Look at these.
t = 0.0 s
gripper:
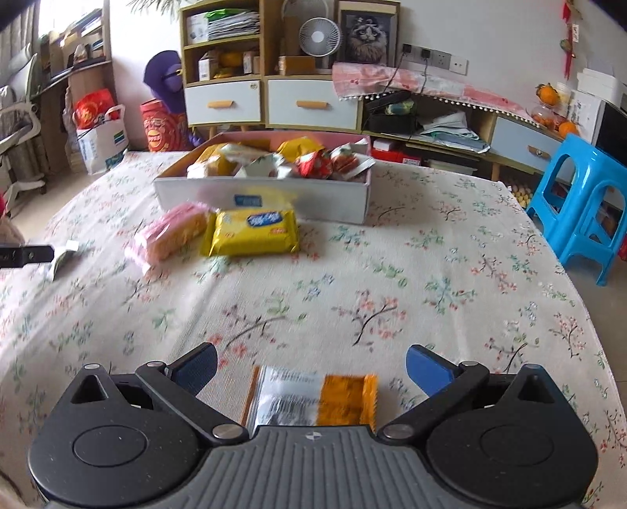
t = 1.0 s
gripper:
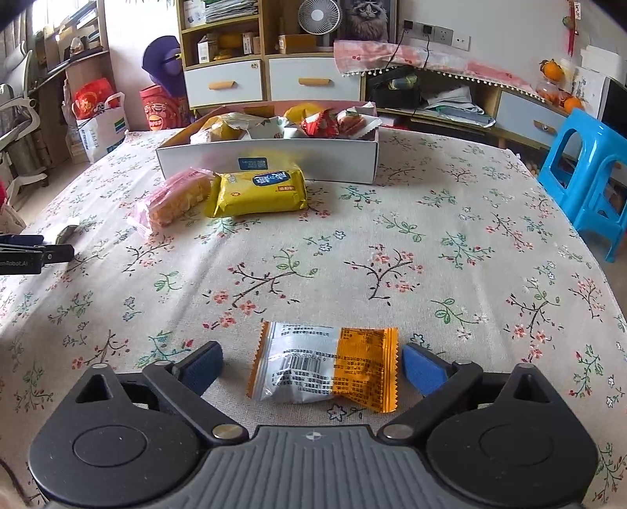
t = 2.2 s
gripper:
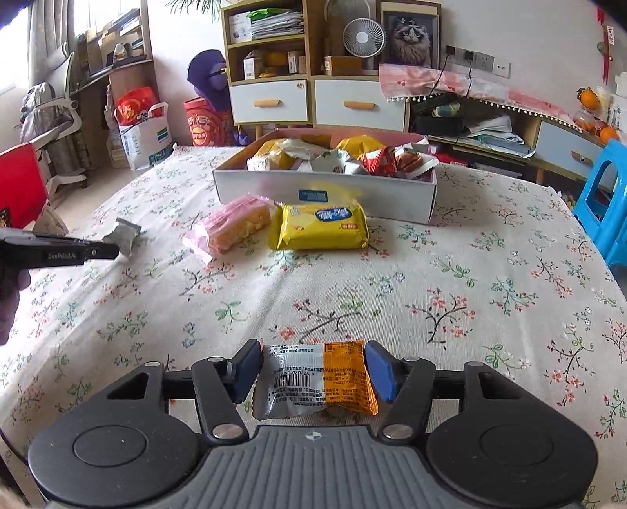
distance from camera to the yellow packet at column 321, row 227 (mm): 248
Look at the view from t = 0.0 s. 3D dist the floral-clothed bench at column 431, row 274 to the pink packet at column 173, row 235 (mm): 247
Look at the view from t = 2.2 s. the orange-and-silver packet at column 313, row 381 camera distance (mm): 117
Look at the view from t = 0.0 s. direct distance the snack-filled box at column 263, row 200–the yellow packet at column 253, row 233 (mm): 62
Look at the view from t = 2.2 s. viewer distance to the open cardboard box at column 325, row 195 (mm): 294
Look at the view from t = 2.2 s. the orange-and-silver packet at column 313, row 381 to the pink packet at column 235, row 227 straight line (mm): 193
